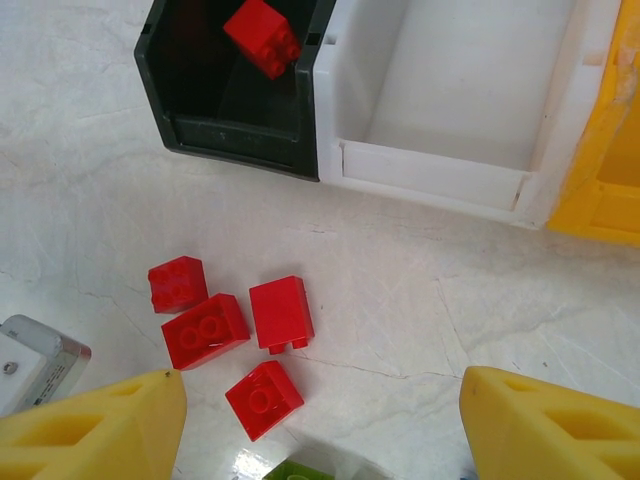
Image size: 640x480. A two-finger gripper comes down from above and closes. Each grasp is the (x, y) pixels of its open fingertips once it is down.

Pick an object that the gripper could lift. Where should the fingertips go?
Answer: [[232, 420], [311, 369]]

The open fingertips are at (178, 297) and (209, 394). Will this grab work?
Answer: No

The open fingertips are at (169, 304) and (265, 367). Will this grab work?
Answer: No

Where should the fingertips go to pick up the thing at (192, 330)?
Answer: [[160, 355], [270, 305]]

